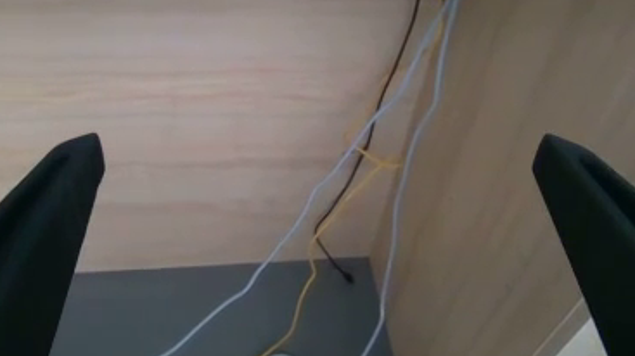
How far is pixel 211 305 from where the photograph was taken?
1.132 m

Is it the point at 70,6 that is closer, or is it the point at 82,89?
the point at 70,6

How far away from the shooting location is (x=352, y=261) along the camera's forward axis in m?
1.235

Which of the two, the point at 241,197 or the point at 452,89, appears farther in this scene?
the point at 241,197

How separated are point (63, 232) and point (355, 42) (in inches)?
30.94

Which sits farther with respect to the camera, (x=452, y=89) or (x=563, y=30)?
(x=452, y=89)

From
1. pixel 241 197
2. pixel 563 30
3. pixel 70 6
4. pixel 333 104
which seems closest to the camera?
pixel 563 30

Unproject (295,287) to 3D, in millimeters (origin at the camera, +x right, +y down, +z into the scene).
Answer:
(-50, 230, 1182)

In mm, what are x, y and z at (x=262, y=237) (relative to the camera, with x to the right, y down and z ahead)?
(-117, 125, 1172)

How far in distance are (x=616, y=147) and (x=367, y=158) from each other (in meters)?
0.523

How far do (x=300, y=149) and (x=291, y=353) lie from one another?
40.2 centimetres

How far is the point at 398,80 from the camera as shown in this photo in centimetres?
90.3

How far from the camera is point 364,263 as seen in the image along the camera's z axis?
1.235 meters

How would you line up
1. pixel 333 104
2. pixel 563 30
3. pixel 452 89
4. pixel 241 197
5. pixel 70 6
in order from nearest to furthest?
1. pixel 563 30
2. pixel 70 6
3. pixel 452 89
4. pixel 333 104
5. pixel 241 197

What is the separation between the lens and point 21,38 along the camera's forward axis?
2.495ft

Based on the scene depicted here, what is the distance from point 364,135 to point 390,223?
216 mm

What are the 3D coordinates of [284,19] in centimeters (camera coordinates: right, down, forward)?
(-4.9, -22.3, 81.0)

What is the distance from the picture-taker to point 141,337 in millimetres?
1073

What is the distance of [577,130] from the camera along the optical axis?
0.590m

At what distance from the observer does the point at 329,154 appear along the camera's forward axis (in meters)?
1.024

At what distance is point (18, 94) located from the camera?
824 mm

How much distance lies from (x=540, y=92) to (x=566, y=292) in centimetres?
21.6

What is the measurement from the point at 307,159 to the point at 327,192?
9.5 centimetres
